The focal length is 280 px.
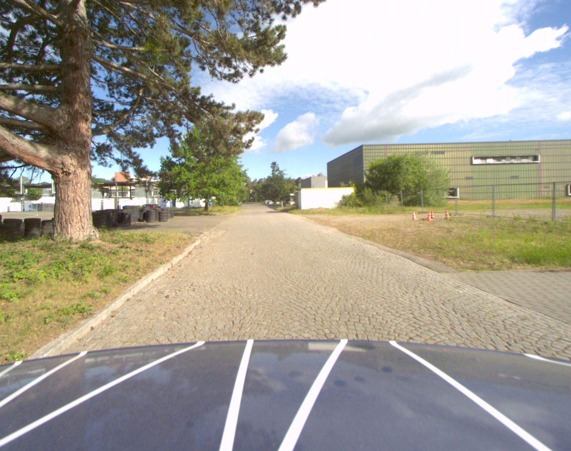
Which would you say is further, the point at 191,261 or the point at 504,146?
the point at 504,146

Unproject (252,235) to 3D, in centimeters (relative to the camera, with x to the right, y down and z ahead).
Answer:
(-168, 47, 1333)

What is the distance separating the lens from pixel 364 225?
16708 mm

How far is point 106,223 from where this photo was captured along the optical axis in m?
15.4

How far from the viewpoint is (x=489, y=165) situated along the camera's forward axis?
50.2 meters

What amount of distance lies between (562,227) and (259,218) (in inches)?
679

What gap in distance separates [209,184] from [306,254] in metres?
26.4

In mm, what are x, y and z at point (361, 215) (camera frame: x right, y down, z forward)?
(6075, -882, 24122)

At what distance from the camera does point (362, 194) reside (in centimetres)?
3452

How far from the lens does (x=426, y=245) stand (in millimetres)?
10047

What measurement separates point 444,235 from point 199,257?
986cm

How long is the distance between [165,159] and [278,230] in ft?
75.5

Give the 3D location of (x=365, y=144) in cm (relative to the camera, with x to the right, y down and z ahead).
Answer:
(1294, -1370, 4745)

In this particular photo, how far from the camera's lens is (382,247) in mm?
9627

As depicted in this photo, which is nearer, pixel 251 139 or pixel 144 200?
pixel 251 139

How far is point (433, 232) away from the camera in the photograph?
13147mm

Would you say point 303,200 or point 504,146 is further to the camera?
point 504,146

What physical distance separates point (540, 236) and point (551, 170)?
54311 mm

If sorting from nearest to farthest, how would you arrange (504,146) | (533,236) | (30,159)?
1. (30,159)
2. (533,236)
3. (504,146)

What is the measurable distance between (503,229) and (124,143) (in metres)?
17.0

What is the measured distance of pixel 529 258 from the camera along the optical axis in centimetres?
725

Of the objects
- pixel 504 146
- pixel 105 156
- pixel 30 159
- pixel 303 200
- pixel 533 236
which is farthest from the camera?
pixel 504 146

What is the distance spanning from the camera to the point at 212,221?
2212cm
